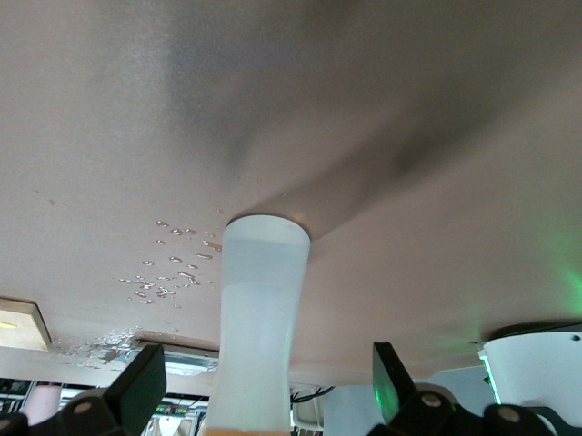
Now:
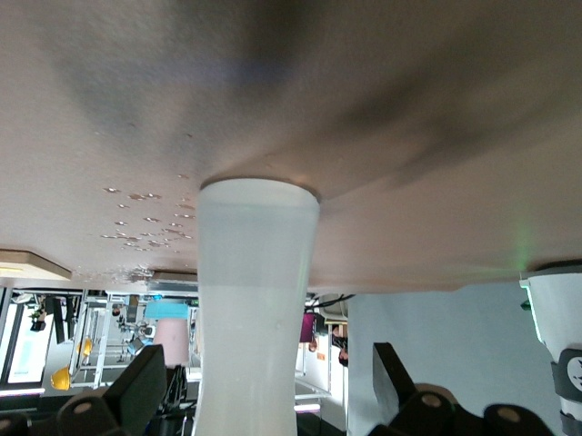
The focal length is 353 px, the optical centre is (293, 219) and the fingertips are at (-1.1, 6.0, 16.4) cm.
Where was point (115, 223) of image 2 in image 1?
[141, 263]
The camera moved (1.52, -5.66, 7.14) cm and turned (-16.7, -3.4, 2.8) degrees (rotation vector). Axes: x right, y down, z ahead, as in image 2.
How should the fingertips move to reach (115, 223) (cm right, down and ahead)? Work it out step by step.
Same point in image 1: (141, 263)
Lens distortion: small
Without the rotation = (141, 263) rotated by (16.7, 3.4, -2.8) degrees = (165, 166)
Disparity in y = 166 − 223 = -57 px
Pixels from centre = 166 − 219 = -53 px
Depth = (focal length × move down − pixels from centre × move ahead) / disparity = (353 × (-5.66) − (-53) × 7.14) / (-57) = (-1997.98 − (-378.42)) / (-57) = -1619.56 / (-57) = 28.4 cm
Right of the camera = (x − centre x) × depth / focal length = (115 − 293) × 28.4 / 353 = -14.3 cm
Down from the camera = (y − centre y) × depth / focal length = (223 − 219) × 28.4 / 353 = 0.3 cm
Offset = (right, down, depth) − fingertips = (-14.3, 0.3, 28.4) − (-1.1, 6.0, 16.4) = (-13.2, -5.7, 12.0) cm
If I closed now, would that point be between the fingertips? no
